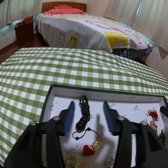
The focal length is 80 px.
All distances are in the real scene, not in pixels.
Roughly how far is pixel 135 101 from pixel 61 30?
66.5 centimetres

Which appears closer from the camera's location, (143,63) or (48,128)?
(48,128)

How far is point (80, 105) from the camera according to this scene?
15.5cm

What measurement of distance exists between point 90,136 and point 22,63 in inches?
11.30

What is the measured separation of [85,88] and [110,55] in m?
0.228

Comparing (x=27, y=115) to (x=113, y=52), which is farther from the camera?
(x=113, y=52)

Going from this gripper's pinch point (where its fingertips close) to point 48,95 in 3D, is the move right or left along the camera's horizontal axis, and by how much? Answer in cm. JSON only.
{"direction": "left", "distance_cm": 7.0}

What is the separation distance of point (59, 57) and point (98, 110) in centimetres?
19.5

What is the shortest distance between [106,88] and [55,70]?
0.142 meters

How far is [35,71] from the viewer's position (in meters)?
0.192

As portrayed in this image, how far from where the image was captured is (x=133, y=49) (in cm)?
54.9

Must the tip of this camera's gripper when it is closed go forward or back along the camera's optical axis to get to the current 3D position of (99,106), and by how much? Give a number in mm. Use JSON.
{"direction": "forward", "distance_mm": 29}

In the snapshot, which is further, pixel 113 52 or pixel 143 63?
pixel 143 63

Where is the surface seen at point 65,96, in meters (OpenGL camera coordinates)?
(-0.040, -0.026, -0.162)

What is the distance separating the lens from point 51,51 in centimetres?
29.8

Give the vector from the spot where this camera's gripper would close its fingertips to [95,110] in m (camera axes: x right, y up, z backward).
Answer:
(0.014, -0.019, -0.023)

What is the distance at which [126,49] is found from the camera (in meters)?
0.440

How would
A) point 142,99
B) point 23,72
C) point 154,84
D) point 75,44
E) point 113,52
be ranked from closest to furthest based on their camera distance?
1. point 142,99
2. point 23,72
3. point 154,84
4. point 113,52
5. point 75,44

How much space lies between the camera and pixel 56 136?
0.053 m

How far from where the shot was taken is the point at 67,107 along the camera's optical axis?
0.150 m

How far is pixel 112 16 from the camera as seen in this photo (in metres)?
1.239

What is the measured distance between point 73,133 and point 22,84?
173mm

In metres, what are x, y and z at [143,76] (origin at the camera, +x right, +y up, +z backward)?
(0.249, 0.033, -0.269)

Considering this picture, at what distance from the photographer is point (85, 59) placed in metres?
0.254

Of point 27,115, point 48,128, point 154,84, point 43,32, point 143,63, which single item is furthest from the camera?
point 143,63

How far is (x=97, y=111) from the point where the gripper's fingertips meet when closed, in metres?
0.035

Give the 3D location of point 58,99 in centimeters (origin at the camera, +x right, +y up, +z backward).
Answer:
(-5.2, -3.2, -15.7)
